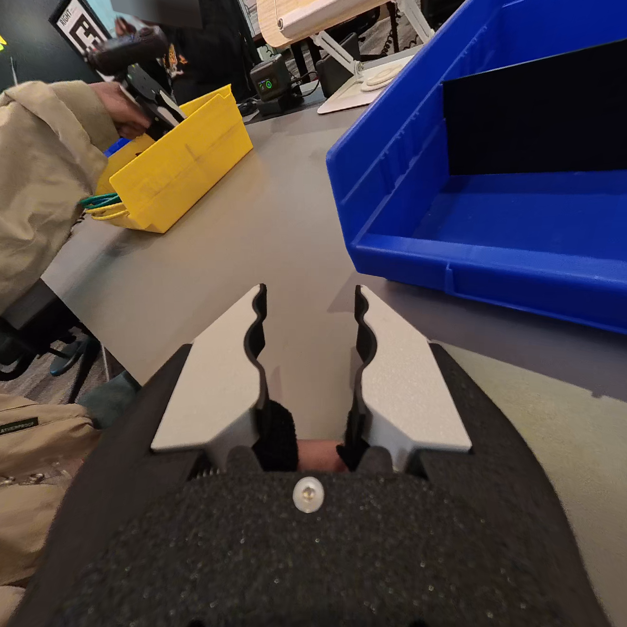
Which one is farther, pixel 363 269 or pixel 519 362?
pixel 363 269

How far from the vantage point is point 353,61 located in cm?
49.2

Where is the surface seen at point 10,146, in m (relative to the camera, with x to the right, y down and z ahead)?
(-0.425, -0.235, 0.370)

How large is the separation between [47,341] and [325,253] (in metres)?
1.342

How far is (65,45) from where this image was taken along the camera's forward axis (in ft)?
8.634

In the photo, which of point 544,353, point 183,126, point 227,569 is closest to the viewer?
point 227,569

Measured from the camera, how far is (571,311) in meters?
0.117

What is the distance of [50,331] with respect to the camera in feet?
3.424

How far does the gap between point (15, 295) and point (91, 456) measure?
21.16 inches

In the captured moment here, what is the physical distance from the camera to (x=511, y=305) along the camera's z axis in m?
0.133

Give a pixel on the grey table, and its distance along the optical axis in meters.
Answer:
[271,220], 0.337 meters

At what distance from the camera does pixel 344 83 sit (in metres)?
0.549

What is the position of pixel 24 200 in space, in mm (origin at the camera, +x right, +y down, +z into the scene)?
(-430, -169, 392)

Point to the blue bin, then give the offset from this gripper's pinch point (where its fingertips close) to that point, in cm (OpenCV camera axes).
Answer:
[475,237], offset (12.2, -4.2, 4.5)

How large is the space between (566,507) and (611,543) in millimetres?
13

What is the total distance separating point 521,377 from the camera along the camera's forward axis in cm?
13.7

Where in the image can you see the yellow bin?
(183, 169)

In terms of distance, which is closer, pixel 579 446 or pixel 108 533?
pixel 108 533

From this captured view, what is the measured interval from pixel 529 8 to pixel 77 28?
2058mm

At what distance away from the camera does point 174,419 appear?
0.221 ft
